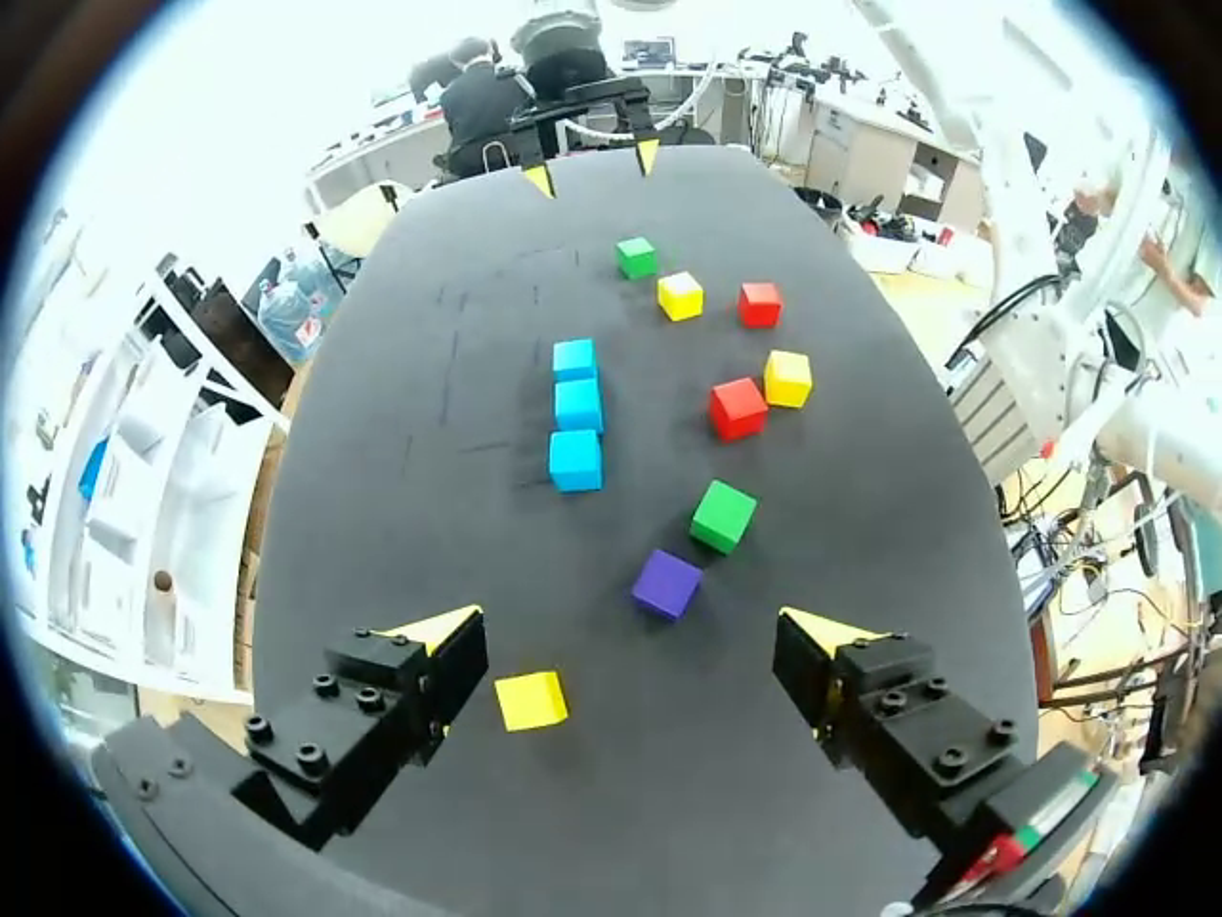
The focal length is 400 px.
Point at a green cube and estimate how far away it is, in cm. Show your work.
Location: (722, 514)
Endpoints: (700, 506), (746, 529)
Size in the image = sqrt((746 - 700)**2 + (529 - 506)**2) = 51 px
True size ~ 3.1 cm
Depth = focal length * true size / size in the image = 400 * 3.1 / 51 = 24.3 cm
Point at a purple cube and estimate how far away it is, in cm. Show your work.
Location: (669, 581)
Endpoints: (654, 610), (679, 558)
Size in the image = sqrt((679 - 654)**2 + (610 - 558)**2) = 58 px
True size ~ 3.2 cm
Depth = focal length * true size / size in the image = 400 * 3.2 / 58 = 22.1 cm
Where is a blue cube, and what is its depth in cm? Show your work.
Location: (575, 457)
Endpoints: (548, 463), (600, 459)
Size in the image = sqrt((600 - 548)**2 + (463 - 459)**2) = 52 px
True size ~ 3.3 cm
Depth = focal length * true size / size in the image = 400 * 3.3 / 52 = 25.4 cm
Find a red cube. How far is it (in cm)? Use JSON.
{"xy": [736, 405], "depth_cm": 26.5}
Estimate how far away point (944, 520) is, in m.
0.24
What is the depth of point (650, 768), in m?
0.19
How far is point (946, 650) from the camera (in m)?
0.20
